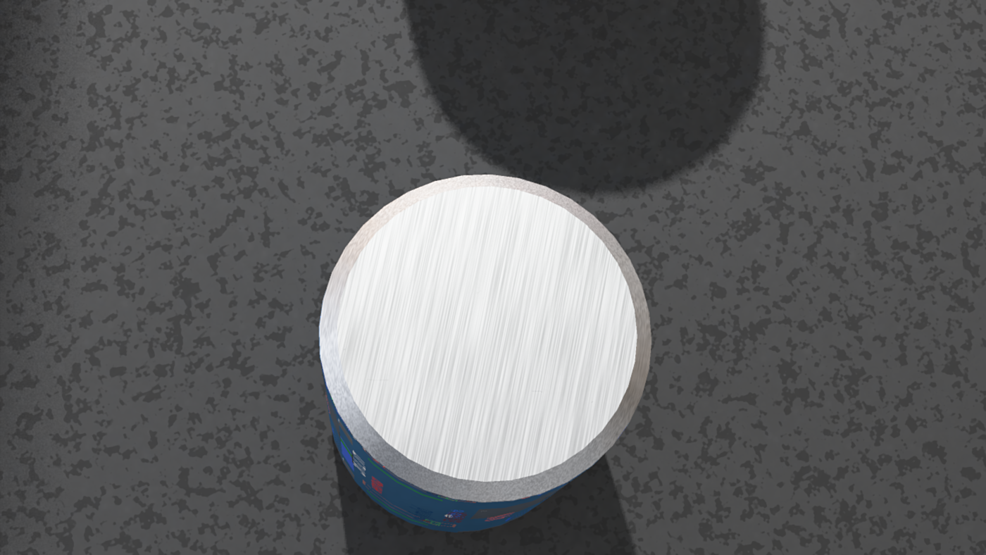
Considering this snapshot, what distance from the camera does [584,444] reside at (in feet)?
1.075

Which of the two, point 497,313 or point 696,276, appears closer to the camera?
point 497,313

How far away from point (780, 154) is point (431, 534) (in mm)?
157

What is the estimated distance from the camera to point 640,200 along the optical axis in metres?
0.457

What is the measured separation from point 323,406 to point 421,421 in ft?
0.375

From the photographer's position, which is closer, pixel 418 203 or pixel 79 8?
pixel 418 203

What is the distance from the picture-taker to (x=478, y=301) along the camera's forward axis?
33.3 cm

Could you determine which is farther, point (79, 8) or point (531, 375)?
point (79, 8)

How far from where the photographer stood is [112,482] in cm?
42.5

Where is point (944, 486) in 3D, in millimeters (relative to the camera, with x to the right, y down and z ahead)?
(133, 61, 445)

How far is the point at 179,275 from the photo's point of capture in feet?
1.444

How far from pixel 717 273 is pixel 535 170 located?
63 millimetres

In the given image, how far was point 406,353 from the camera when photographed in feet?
1.079

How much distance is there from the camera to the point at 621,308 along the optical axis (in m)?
0.335

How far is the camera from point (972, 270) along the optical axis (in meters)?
0.461

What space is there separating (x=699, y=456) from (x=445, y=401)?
0.136 metres

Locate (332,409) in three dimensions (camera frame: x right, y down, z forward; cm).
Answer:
(-3.7, 3.1, 35.2)

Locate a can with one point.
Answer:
(479,350)
